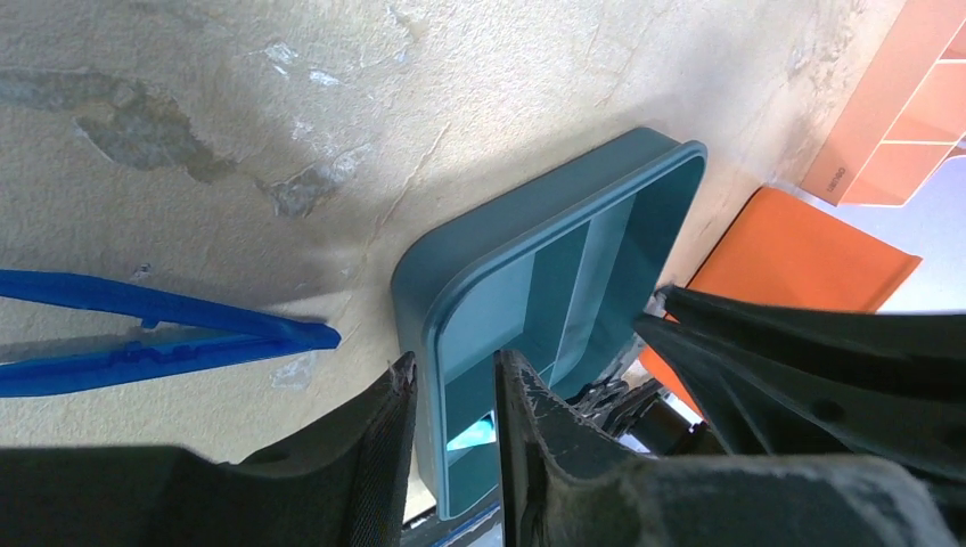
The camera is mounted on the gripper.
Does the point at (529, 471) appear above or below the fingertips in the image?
below

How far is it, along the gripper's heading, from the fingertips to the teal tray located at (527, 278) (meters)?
0.07 meters

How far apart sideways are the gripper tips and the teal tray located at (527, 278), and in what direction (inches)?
1 inch right

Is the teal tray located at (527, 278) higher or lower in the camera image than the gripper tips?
higher

